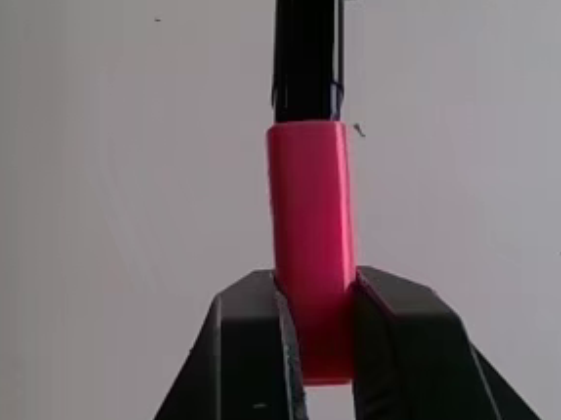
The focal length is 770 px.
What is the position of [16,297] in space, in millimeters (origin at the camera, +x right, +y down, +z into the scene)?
(-51, 17, 144)

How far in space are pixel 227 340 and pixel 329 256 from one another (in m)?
0.03

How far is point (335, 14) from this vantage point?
10.3 cm

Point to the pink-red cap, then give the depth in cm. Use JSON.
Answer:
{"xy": [311, 239], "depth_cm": 9.8}

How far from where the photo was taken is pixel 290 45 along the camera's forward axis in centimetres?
10.3

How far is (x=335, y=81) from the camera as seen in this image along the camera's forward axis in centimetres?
10.3

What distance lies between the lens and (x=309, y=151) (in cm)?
9.9

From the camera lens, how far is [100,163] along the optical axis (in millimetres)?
165

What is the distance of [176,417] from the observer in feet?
0.22

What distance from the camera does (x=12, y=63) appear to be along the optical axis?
0.17 m

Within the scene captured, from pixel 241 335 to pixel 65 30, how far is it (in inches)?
4.94

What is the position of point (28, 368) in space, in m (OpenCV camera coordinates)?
(-0.047, 0.029, 0.138)

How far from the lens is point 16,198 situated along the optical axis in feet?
0.51
